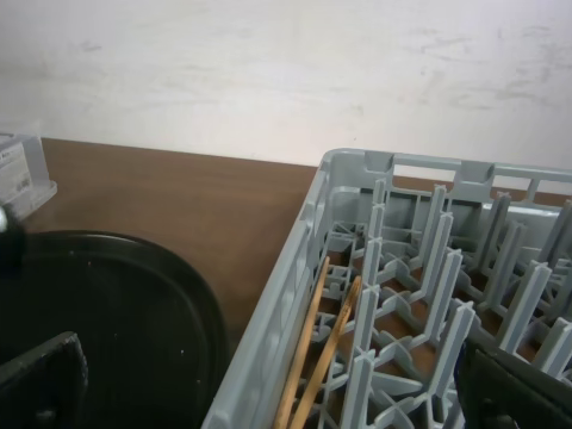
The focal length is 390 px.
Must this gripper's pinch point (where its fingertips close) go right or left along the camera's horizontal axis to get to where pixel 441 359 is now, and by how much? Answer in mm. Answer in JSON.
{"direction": "right", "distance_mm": 103}

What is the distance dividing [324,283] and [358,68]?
13.64 inches

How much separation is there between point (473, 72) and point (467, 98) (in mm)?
35

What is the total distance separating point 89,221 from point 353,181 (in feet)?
1.080

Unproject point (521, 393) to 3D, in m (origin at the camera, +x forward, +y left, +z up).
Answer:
(0.073, -0.043, -0.033)

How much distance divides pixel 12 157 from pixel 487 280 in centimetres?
54.2

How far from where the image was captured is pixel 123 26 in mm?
607

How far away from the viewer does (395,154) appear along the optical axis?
1.349ft

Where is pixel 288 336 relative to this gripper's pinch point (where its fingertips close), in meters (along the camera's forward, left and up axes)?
(0.156, -0.007, -0.044)

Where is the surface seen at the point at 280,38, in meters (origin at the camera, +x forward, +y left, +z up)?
(0.564, 0.008, 0.258)

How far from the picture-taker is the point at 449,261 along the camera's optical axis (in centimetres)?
27.0

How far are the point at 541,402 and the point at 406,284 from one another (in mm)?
305

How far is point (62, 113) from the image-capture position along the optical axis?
714 millimetres

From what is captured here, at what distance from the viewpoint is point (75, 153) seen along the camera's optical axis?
0.679 m

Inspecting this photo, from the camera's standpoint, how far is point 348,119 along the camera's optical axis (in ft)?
1.963

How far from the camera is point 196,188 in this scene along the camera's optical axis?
56.3 cm

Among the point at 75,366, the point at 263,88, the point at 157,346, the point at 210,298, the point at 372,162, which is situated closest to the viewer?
the point at 75,366

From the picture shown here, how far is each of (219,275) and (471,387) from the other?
0.321 m

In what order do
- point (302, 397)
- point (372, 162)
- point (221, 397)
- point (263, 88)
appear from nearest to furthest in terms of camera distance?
point (221, 397) → point (302, 397) → point (372, 162) → point (263, 88)

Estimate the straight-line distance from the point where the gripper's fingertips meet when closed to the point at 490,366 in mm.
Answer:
50

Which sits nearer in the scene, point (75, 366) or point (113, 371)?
point (75, 366)

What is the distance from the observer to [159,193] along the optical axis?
21.61 inches

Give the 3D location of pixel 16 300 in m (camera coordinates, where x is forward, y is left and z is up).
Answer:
(0.344, 0.251, -0.080)

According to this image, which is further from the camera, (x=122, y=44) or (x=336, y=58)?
(x=122, y=44)

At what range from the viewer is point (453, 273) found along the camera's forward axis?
0.273 metres

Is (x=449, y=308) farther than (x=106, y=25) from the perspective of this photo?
No

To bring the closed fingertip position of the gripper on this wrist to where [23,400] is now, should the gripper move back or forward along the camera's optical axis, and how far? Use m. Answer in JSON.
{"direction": "back", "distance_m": 0.024}
